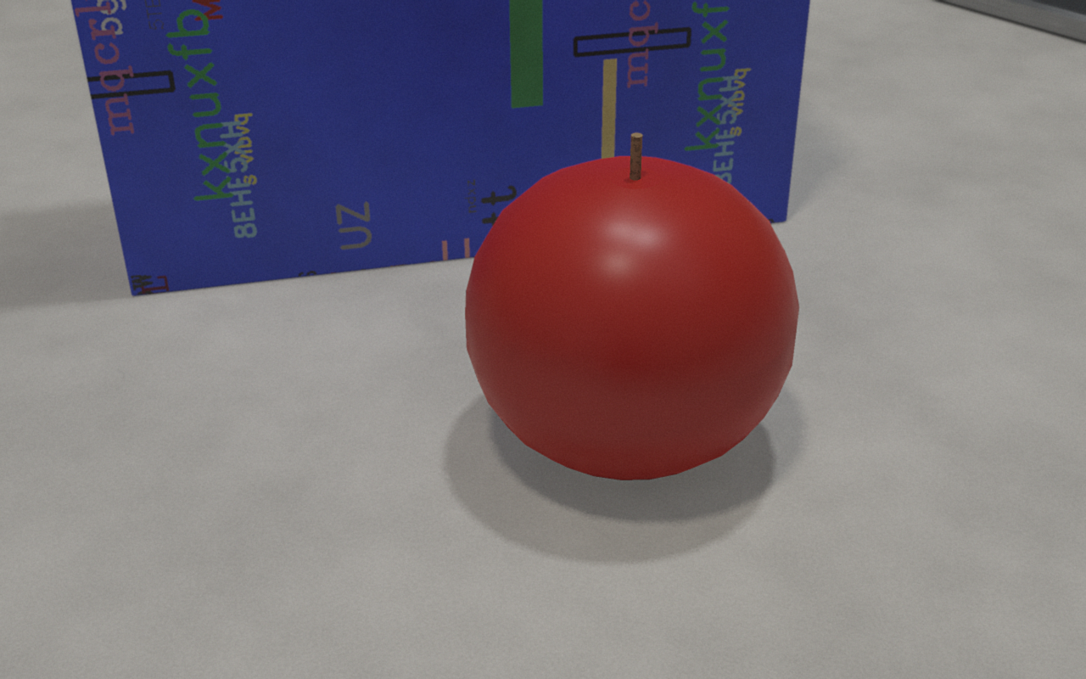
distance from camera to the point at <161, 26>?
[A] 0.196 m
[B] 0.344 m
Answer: B
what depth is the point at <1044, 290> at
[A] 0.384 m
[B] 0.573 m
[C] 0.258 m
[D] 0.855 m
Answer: A
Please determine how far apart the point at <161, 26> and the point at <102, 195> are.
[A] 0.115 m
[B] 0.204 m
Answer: A
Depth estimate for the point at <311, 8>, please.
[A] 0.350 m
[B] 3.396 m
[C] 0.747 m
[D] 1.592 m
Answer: A
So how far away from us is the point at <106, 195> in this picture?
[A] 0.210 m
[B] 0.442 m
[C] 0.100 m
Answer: B
